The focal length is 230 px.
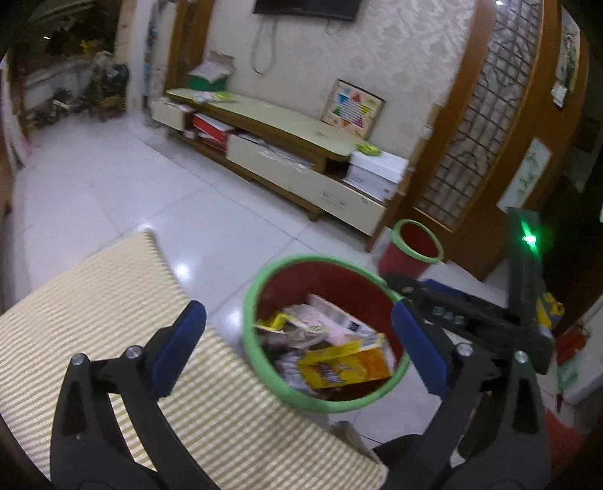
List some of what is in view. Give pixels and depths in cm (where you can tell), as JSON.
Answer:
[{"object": "tablecloth", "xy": [94, 285]}, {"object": "cabinet", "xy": [300, 169], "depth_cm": 111.0}, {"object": "box", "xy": [347, 363], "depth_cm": 27.3}]

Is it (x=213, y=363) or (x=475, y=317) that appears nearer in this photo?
(x=475, y=317)

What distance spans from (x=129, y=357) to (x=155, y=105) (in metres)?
1.97

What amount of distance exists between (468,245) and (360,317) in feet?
3.83

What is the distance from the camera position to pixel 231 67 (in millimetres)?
1399

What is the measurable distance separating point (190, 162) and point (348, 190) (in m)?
1.07

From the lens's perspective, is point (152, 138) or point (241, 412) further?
point (152, 138)

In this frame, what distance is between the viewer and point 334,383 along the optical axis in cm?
29.2

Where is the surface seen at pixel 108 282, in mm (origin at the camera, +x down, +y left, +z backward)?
(69, 293, -257)

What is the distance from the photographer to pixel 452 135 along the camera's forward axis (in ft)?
2.99

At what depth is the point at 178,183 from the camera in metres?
1.20

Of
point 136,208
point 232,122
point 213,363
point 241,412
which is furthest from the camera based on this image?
point 232,122

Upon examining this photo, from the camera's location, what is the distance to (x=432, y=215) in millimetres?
1183

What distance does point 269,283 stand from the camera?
1.061 ft

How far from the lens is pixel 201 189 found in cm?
120.1

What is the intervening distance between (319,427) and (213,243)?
874mm

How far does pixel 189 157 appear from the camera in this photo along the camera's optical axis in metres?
1.43

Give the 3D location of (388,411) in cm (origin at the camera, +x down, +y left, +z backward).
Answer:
(60.7, -30.6, -59.3)
